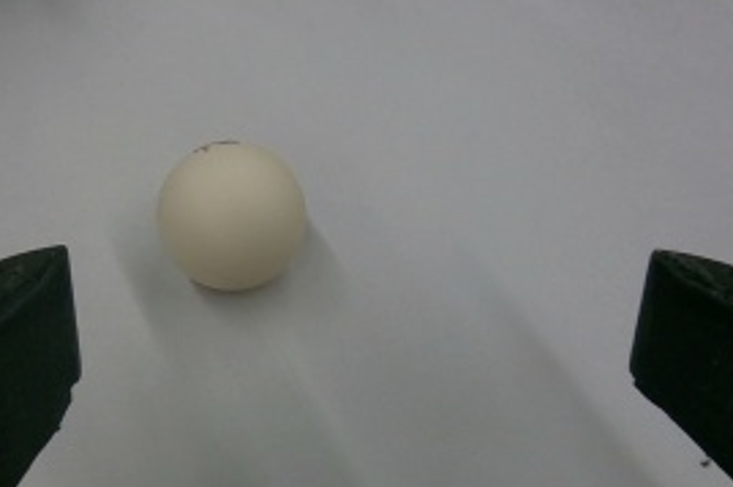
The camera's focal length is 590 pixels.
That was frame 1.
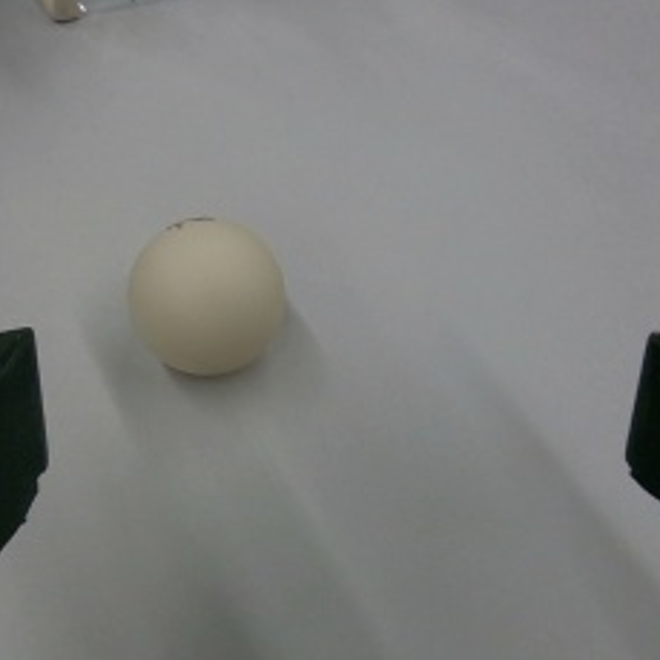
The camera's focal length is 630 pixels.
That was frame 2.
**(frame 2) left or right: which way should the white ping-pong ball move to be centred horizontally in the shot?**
Right

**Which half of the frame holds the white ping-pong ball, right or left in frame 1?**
Left

